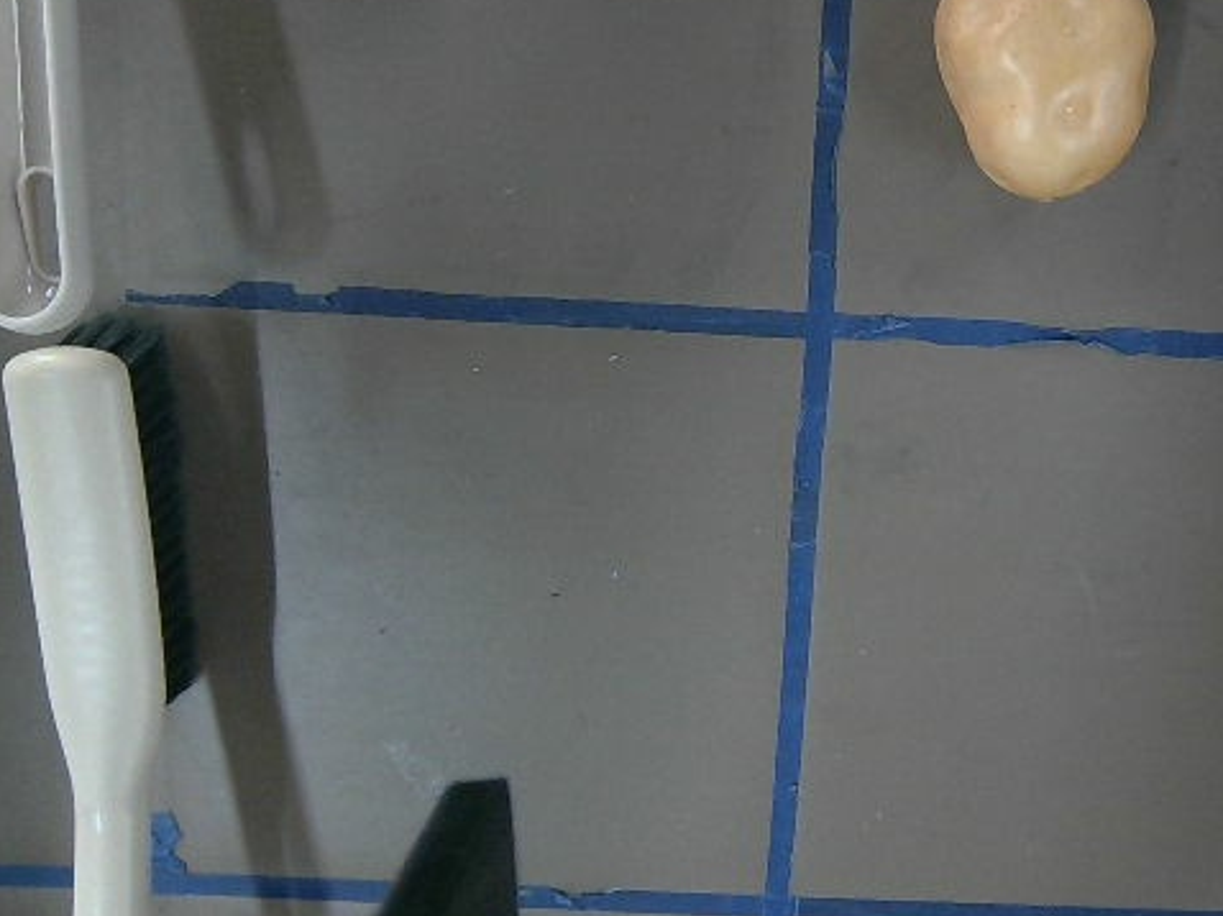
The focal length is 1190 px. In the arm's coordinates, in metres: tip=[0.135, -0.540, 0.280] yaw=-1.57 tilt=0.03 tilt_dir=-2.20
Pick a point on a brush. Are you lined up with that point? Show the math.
Brush: pixel (88, 402)
Spot straight below the gripper: (792, 428)
Offset right in the picture ≈ -0.228 m
Offset up in the picture ≈ 0.025 m
Picture right, in the arm's axes = (cos(yaw), sin(yaw)) = (cos(-1.57), sin(-1.57)) = (0.001, -1.000)
Picture up, in the arm's axes = (-sin(yaw), cos(yaw)) = (1.000, 0.001)
Move = offset right × picture right + offset up × picture up = -0.228 × (0.001, -1.000) + 0.025 × (1.000, 0.001) = (0.025, 0.228) m
Target = tip + move = (0.135, -0.540) + (0.025, 0.228) = (0.160, -0.312) m
Length of the move = √(0.025² + 0.228²) = 0.229 m
Lined up (within 0.02 m)? 0.229 ≥ 0.02, so no
